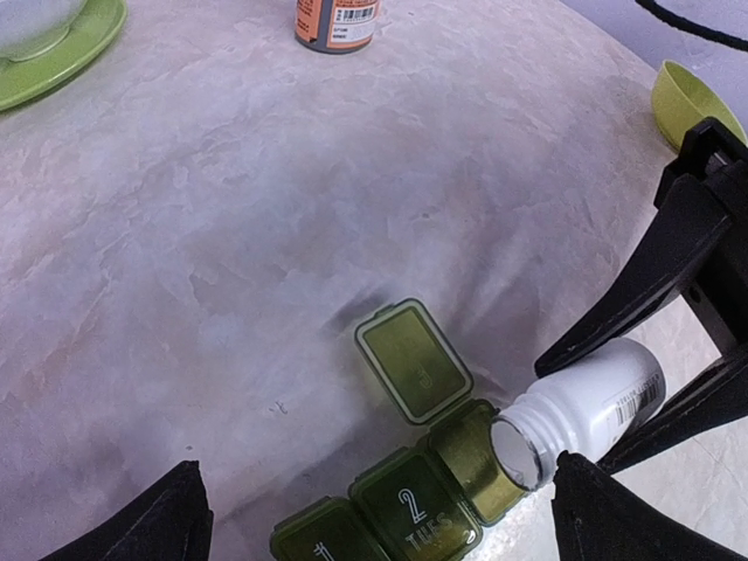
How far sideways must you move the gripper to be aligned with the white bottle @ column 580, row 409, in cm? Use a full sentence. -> For the fingers to line up with the white bottle @ column 580, row 409, the hand should shift 5.5 cm to the right.
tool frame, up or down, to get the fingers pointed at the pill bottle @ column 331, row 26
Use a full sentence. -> In the end effector's frame, pointing straight at the pill bottle @ column 331, row 26 requires the gripper to move up.
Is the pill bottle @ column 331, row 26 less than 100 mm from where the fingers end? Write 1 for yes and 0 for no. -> 0
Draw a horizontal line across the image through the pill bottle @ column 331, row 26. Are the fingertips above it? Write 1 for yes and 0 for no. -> 0.
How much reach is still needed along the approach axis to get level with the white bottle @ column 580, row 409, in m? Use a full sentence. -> Along where the gripper points, the separation between its tips and the white bottle @ column 580, row 409 is 0.012 m.
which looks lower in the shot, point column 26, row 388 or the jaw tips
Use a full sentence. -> The jaw tips are lower in the shot.
